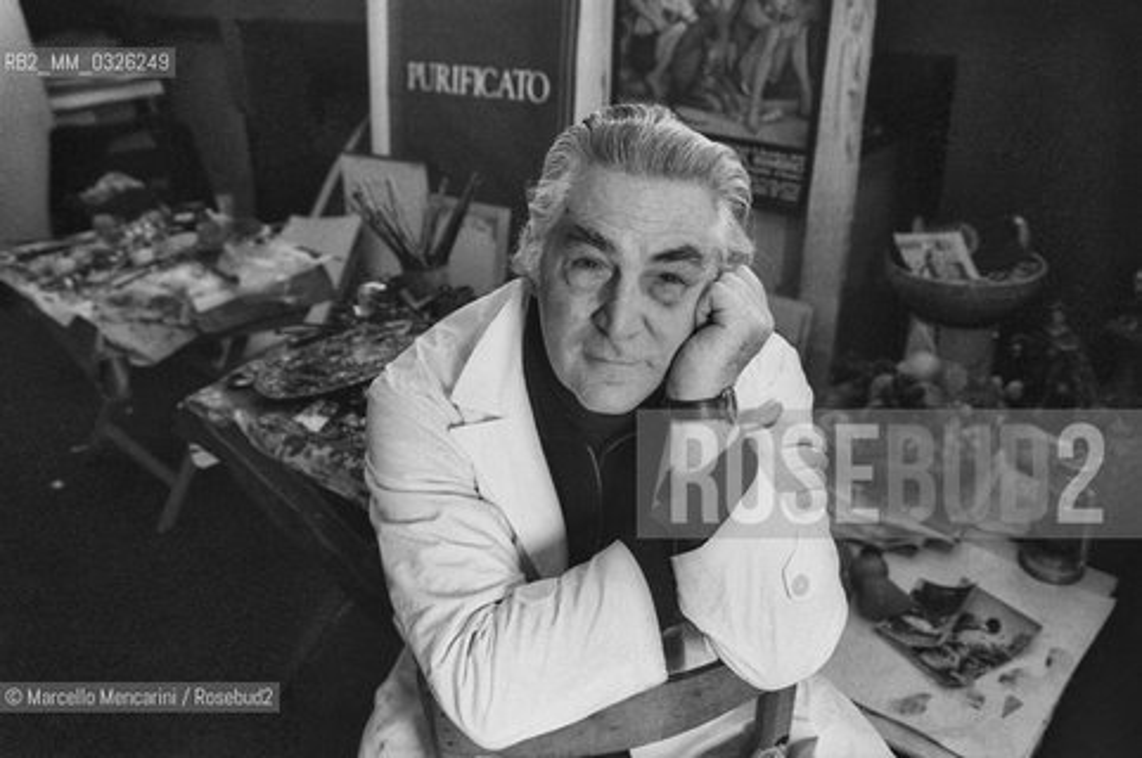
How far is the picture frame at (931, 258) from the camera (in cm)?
220.1
